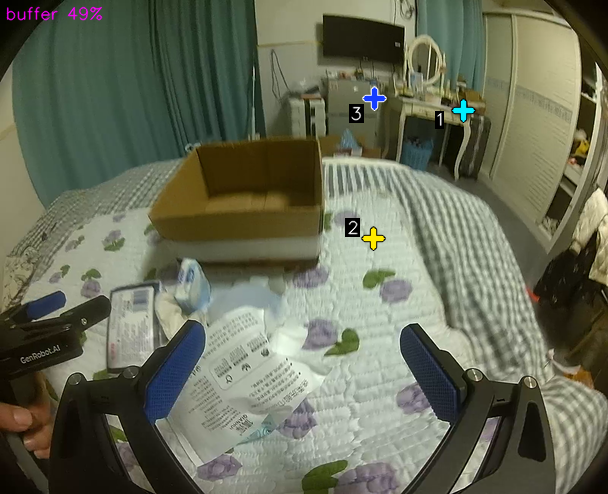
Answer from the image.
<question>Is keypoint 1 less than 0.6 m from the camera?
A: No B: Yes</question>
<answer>A</answer>
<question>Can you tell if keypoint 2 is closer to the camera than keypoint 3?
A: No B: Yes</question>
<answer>B</answer>
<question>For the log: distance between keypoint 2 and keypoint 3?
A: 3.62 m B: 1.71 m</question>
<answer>B</answer>
